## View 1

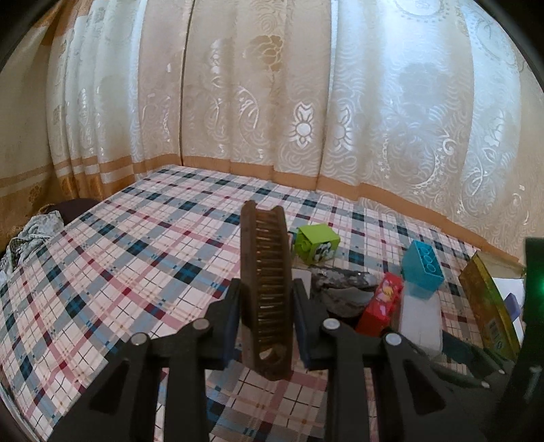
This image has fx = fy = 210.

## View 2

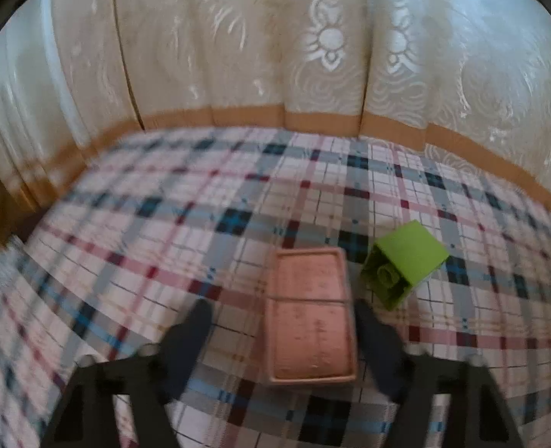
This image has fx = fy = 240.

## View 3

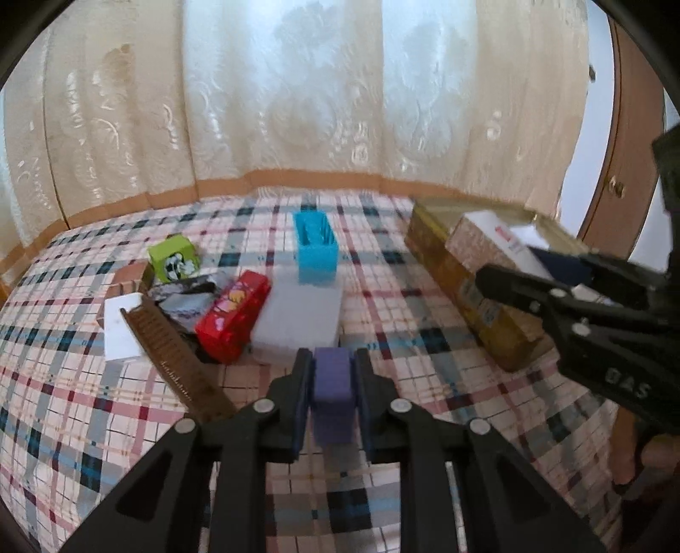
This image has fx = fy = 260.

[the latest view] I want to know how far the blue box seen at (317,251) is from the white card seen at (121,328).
15.7 cm
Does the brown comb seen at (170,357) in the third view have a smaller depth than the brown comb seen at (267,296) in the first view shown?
Nope
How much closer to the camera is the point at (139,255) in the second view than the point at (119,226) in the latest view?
14.4 cm
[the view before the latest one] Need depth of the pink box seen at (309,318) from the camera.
8.5 cm
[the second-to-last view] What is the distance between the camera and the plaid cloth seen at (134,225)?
17.1 cm
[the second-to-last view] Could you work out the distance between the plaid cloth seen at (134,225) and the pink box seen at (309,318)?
16.1 cm
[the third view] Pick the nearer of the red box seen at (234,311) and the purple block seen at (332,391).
The purple block
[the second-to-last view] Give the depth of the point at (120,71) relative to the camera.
22.9 cm
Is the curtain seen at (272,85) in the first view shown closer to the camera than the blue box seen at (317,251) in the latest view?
Nope
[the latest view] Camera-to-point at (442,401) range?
14.8 cm
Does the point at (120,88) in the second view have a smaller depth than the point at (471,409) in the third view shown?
Nope
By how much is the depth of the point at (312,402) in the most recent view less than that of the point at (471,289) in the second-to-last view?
2.6 cm
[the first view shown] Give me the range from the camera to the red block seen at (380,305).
14.5 cm
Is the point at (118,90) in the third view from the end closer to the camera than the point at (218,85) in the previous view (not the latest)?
Nope
